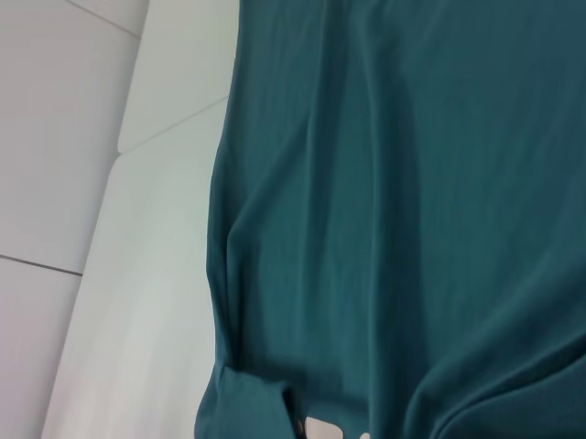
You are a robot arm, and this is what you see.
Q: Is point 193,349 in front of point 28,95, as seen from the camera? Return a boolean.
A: true
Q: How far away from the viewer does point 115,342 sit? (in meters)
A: 0.654 m
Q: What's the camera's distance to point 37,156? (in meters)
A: 0.833 m
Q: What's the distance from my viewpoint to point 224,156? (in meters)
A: 0.535 m
